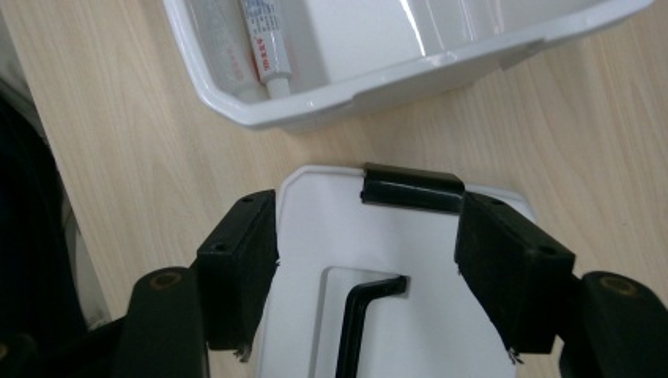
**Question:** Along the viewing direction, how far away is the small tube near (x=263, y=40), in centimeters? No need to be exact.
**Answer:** 22 cm

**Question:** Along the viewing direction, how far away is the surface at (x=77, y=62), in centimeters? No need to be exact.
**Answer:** 24 cm

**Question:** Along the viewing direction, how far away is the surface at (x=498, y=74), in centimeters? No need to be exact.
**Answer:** 25 cm

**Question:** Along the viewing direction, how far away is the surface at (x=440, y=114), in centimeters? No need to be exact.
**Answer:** 25 cm

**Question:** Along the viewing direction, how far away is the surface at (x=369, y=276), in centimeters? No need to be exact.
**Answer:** 23 cm

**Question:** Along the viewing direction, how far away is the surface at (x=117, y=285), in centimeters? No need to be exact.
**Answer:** 25 cm

